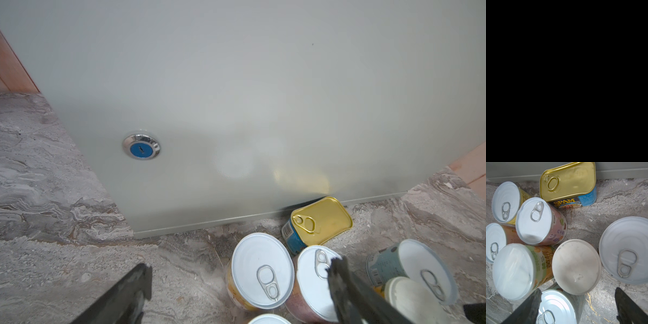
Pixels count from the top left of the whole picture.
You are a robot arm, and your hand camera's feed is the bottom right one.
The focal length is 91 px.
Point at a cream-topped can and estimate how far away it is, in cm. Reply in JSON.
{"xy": [576, 266], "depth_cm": 11.3}
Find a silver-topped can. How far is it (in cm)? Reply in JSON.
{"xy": [556, 307], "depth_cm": 13.3}
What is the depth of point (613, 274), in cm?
11.3
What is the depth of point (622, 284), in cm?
16.3
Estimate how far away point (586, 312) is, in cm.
17.9
